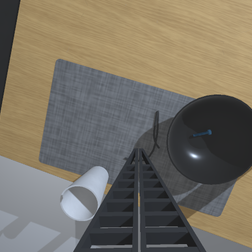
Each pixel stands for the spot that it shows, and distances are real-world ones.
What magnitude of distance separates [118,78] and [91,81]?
0.06 m

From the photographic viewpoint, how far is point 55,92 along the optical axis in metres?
0.38

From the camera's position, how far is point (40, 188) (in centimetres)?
135.1

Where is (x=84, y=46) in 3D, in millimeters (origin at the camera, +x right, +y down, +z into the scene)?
(-92, -179, 352)

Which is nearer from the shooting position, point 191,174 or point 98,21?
point 191,174

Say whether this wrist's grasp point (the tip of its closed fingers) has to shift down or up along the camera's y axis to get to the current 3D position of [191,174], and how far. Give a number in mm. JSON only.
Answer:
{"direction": "down", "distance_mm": 78}

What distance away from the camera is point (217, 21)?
29.9 centimetres

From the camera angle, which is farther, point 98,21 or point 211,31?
point 98,21

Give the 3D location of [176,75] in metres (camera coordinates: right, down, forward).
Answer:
(0.113, -0.112, 0.329)

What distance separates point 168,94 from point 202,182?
198mm

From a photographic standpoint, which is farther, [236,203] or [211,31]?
[236,203]

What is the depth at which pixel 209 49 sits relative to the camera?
310 mm

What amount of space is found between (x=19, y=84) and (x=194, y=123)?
426mm

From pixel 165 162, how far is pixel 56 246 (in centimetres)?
162.0

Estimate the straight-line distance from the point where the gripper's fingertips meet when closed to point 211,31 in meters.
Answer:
0.32

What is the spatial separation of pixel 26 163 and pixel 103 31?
0.38 meters

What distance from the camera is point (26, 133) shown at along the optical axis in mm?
412

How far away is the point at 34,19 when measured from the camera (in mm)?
359

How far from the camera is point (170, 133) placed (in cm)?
31.3

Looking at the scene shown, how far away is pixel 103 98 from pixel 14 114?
0.23 meters

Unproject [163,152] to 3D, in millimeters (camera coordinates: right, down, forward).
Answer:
(92, 63, 362)

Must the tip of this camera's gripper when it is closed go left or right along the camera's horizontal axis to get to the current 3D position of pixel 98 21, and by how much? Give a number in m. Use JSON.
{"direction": "left", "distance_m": 0.072}

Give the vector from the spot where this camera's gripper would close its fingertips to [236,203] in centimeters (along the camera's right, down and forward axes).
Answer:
(26.3, 17.0, 21.7)

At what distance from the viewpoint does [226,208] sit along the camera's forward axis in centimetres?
36.2

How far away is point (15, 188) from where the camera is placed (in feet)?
4.55
